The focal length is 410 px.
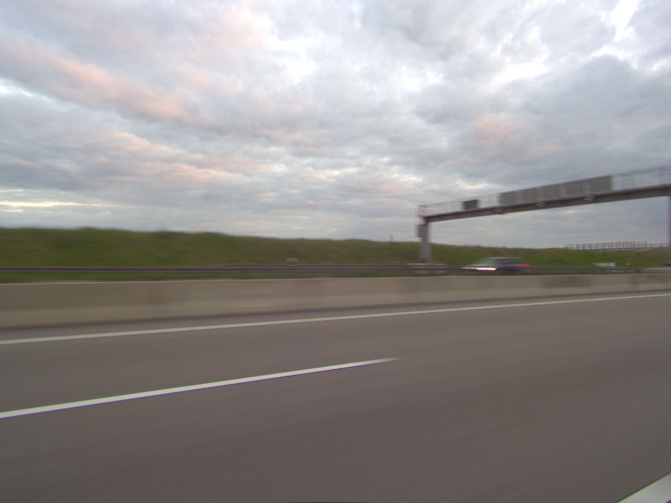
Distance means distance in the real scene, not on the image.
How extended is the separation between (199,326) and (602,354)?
712 centimetres

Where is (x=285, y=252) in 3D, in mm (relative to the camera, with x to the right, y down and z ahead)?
(-4419, 60, 36235)

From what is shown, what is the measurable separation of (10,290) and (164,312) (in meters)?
2.75

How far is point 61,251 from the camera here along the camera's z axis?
89.7 feet

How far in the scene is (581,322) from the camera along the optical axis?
9895 millimetres

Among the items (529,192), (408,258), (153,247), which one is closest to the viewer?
(153,247)

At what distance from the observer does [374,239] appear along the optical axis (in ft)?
148

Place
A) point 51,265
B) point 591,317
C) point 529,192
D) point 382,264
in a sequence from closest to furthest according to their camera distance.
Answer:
point 591,317 → point 51,265 → point 529,192 → point 382,264

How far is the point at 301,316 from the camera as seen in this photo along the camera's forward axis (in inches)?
389

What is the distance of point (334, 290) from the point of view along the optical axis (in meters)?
11.3

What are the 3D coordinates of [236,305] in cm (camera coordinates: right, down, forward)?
(-236, 123, 977)

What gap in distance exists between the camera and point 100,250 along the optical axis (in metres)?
28.7

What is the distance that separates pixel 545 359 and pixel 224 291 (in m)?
6.78

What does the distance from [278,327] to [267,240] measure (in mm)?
29047

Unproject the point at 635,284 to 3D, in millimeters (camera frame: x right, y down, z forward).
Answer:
(14521, 1535, 20254)

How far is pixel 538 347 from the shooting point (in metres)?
7.05

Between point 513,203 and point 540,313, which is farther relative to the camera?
point 513,203

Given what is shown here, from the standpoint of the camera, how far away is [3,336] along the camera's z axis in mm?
6928

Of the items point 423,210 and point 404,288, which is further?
point 423,210

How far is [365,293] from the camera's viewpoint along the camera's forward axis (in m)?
11.9

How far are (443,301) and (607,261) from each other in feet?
193

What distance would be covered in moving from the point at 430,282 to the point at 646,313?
600 centimetres

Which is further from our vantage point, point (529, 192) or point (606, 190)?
point (529, 192)
